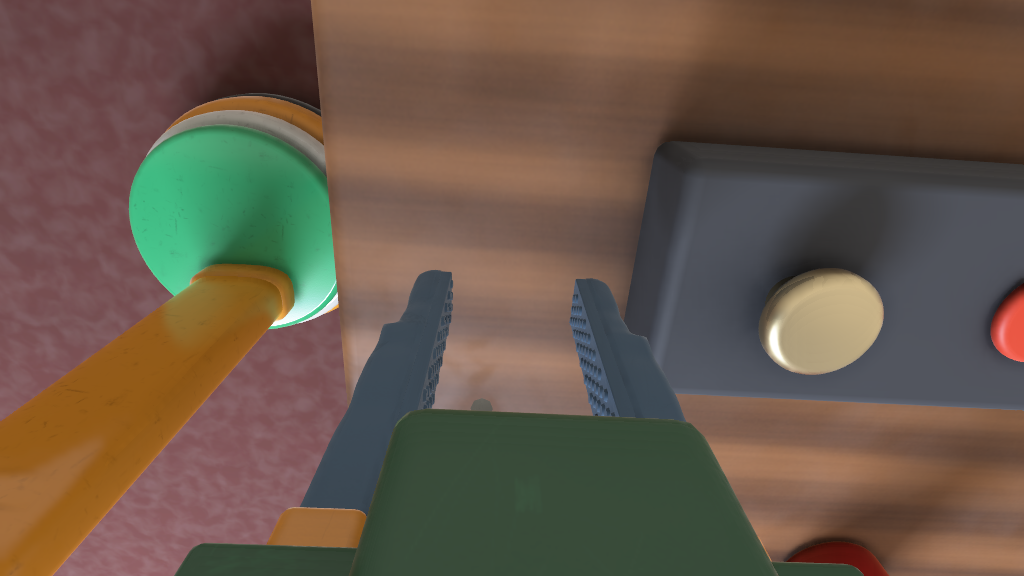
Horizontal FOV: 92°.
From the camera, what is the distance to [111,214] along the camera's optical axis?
1001 millimetres

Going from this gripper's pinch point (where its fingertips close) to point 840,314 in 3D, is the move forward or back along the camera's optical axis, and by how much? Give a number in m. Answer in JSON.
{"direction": "back", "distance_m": 0.019}

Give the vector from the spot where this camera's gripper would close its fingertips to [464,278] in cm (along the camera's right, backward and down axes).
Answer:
(-2.1, -4.8, -0.7)

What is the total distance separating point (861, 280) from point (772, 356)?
0.110 ft

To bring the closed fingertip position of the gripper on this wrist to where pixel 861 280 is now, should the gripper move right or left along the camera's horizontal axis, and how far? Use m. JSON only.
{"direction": "right", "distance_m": 0.104}

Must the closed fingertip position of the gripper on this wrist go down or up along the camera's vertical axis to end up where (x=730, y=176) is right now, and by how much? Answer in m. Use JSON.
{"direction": "up", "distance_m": 0.038}

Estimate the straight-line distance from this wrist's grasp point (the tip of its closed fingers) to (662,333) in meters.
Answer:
0.056

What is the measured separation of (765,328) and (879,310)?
3.2cm

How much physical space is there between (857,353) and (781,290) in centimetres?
3.2

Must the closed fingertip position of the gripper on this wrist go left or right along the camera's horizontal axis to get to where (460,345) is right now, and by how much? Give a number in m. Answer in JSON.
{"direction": "left", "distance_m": 0.024}

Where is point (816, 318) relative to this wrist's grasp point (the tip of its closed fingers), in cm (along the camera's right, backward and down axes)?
(9.2, 1.8, 0.6)

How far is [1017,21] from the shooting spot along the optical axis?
0.581 ft

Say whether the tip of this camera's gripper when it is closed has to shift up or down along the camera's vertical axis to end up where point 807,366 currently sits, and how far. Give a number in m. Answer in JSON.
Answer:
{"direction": "down", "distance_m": 0.022}

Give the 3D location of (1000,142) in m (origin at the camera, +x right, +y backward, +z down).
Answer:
(0.191, -0.195, -0.057)

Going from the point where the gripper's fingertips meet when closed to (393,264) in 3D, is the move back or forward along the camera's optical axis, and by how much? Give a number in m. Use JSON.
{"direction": "forward", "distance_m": 0.045}

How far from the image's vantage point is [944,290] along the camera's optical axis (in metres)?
0.172

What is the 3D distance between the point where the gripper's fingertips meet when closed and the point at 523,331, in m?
0.062

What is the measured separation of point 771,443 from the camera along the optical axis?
0.847 feet

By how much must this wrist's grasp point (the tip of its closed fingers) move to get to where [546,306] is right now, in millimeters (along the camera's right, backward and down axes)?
(15, -55, 5)

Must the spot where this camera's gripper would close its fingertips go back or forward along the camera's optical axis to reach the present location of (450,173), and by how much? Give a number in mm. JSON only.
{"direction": "forward", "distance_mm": 29}
